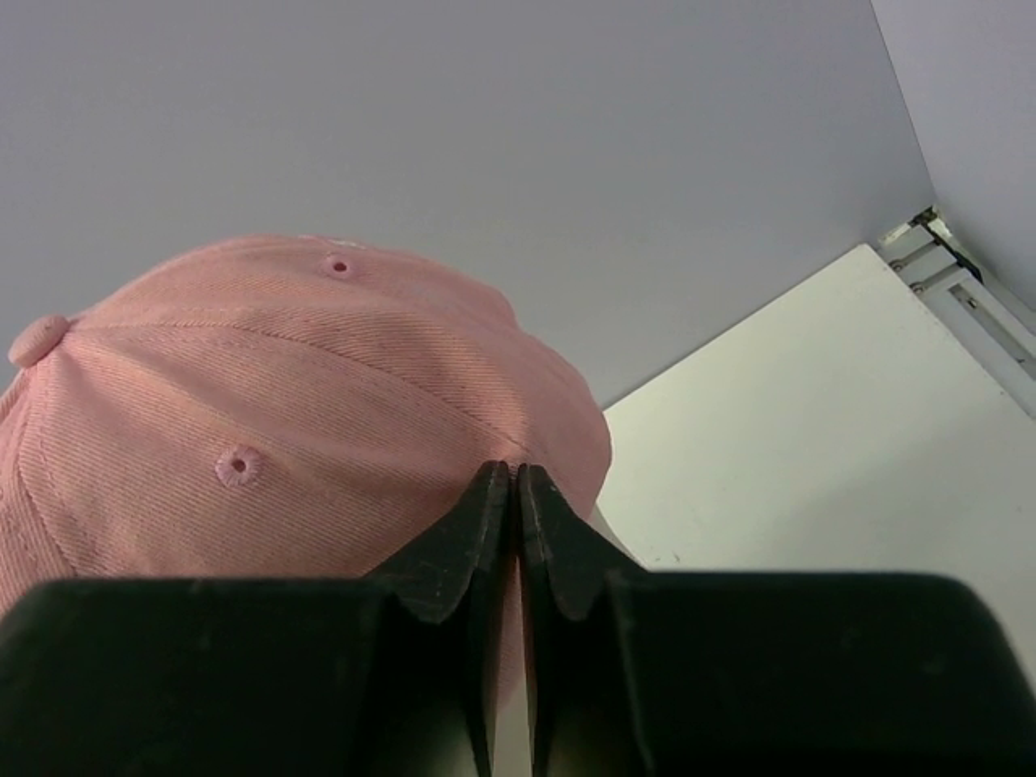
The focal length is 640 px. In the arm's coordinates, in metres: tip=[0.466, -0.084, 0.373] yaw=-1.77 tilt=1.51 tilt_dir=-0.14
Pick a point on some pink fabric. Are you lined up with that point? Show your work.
Pink fabric: pixel (279, 405)
Spot straight below the gripper: (502, 466)
Gap right in the image ~ -0.018 m
Gap up in the image ~ 0.000 m
Image right, in the arm's axes = (cos(yaw), sin(yaw)) = (cos(-1.77), sin(-1.77)) = (-0.198, -0.980)
Image up, in the arm's axes = (-sin(yaw), cos(yaw)) = (0.980, -0.198)
Move = gap right * image right + gap up * image up = -0.018 * (-0.198, -0.980) + 0.000 * (0.980, -0.198) = (0.004, 0.018) m
New position = tip + move = (0.466, -0.084) + (0.004, 0.018) = (0.470, -0.066) m
Length of the move = sqrt(0.004**2 + 0.018**2) = 0.018 m
Lined up (within 0.02 m)? 0.018 < 0.02, so yes
